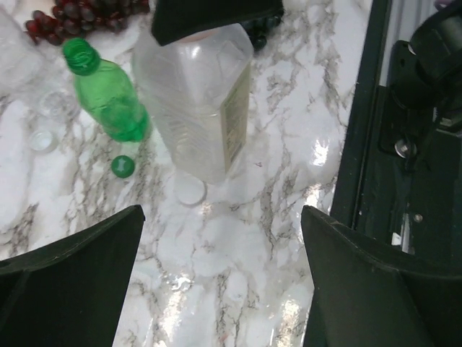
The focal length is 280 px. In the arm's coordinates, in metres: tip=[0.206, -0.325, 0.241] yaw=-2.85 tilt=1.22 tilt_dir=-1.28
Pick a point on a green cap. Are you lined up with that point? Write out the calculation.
Green cap: at (123, 165)
Going straight down, the gripper lands at: (227, 251)
Gap right in the picture ≈ -0.140 m
Gap up in the picture ≈ 0.109 m
Picture right, in the arm's axes = (cos(yaw), sin(yaw)) = (cos(-2.85), sin(-2.85)) = (-0.958, -0.287)
Picture up, in the arm's axes = (-sin(yaw), cos(yaw)) = (0.287, -0.958)
Move = gap right · picture right + gap up · picture up = -0.140 · (-0.958, -0.287) + 0.109 · (0.287, -0.958) = (0.165, -0.064) m
Goal = tip + move = (0.206, -0.325) + (0.165, -0.064) = (0.371, -0.389) m
Length of the move = √(0.165² + (-0.064)²) = 0.177 m
Lined up (within 0.02 m)? 0.177 ≥ 0.02, so no
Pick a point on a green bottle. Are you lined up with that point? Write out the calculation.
Green bottle: at (106, 93)
Going straight down, the gripper lands at: (227, 251)
Gap right in the picture ≈ -0.124 m
Gap up in the picture ≈ 0.147 m
Picture right, in the arm's axes = (cos(yaw), sin(yaw)) = (cos(-2.85), sin(-2.85)) = (-0.958, -0.287)
Picture up, in the arm's axes = (-sin(yaw), cos(yaw)) = (0.287, -0.958)
Move = gap right · picture right + gap up · picture up = -0.124 · (-0.958, -0.287) + 0.147 · (0.287, -0.958) = (0.161, -0.105) m
Goal = tip + move = (0.206, -0.325) + (0.161, -0.105) = (0.367, -0.430) m
Length of the move = √(0.161² + (-0.105)²) = 0.192 m
Lined up (within 0.02 m)? 0.192 ≥ 0.02, so no
